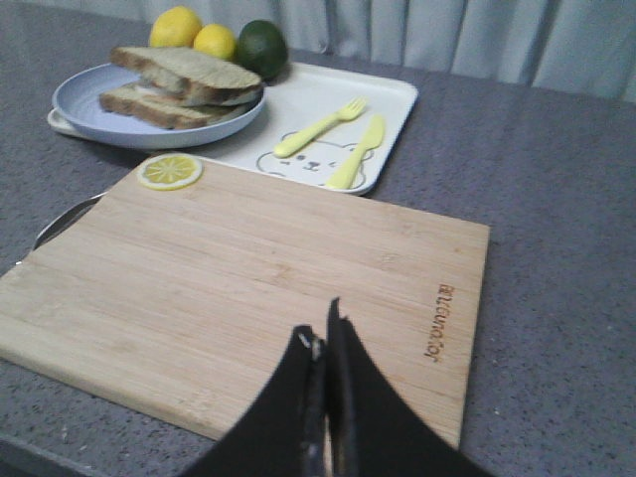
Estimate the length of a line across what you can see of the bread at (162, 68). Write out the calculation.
Physical size ≈ 15.8 cm
Edges: (112, 50), (252, 100)
Size in pixels = √((252 − 112)² + (100 − 50)²) = 149 px
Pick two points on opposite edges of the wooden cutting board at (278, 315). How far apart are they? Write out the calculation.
Physical size ≈ 32.5 cm
Edges: (26, 257), (469, 359)
Size in pixels = √((469 − 26)² + (359 − 257)²) = 455 px
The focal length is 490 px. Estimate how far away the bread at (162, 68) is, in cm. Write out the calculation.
Distance from the camera = focal length × physical size / size in pixels = 490 × 15.8 / 149 = 52.0 cm
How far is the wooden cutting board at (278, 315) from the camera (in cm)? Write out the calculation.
Distance from the camera = focal length × physical size / size in pixels = 490 × 32.5 / 455 = 35.0 cm
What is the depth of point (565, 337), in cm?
34.7
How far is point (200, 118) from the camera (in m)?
0.512
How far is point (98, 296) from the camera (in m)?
0.343
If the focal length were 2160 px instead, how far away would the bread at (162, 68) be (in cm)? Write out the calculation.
Distance from the camera = focal length × physical size / size in pixels = 2160 × 15.8 / 149 = 229.0 cm
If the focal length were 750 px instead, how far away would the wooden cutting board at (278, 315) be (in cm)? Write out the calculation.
Distance from the camera = focal length × physical size / size in pixels = 750 × 32.5 / 455 = 53.6 cm
